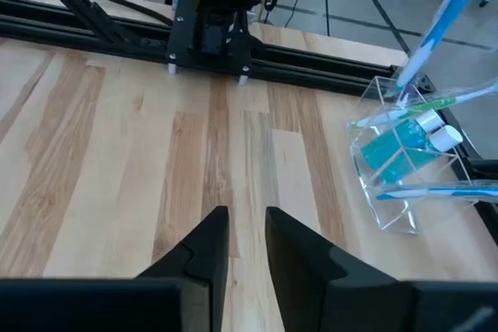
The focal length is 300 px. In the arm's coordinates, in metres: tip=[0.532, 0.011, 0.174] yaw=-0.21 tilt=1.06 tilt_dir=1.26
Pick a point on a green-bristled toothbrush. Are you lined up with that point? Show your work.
Green-bristled toothbrush: pixel (451, 97)
Spot straight below the gripper: (193, 326)
Offset right in the image ≈ 0.275 m
Offset up in the image ≈ 0.226 m
Image right, in the arm's axes = (cos(yaw), sin(yaw)) = (cos(-0.21), sin(-0.21)) = (0.978, -0.208)
Image up, in the arm's axes = (-sin(yaw), cos(yaw)) = (0.208, 0.978)
Move = offset right × image right + offset up × image up = 0.275 × (0.978, -0.208) + 0.226 × (0.208, 0.978) = (0.316, 0.164) m
Target = tip + move = (0.532, 0.011) + (0.316, 0.164) = (0.848, 0.175) m
Distance to move = √(0.316² + 0.164²) = 0.356 m
Lined up (within 0.02 m)? 0.356 ≥ 0.02, so no
